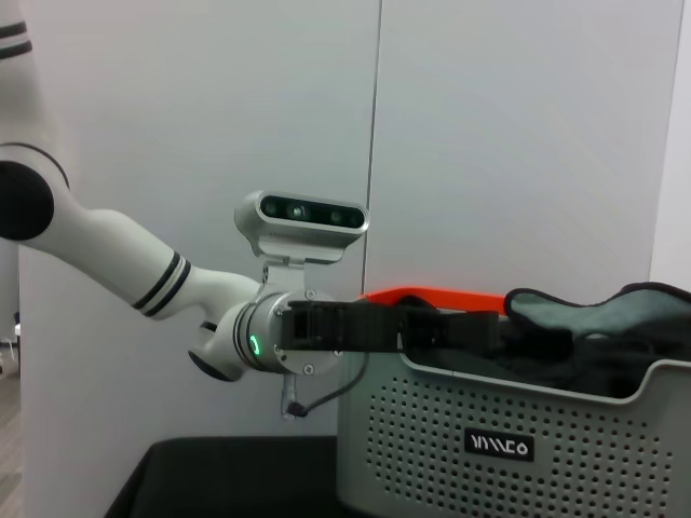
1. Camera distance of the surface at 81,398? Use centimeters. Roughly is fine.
82 cm
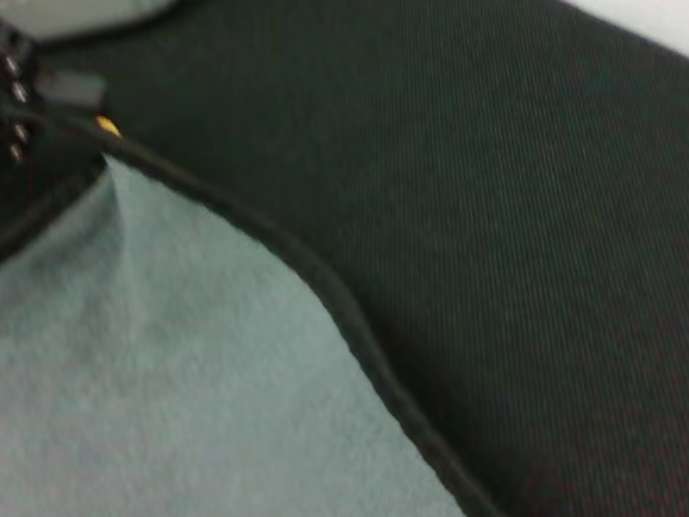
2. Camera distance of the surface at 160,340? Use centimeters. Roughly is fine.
32 cm
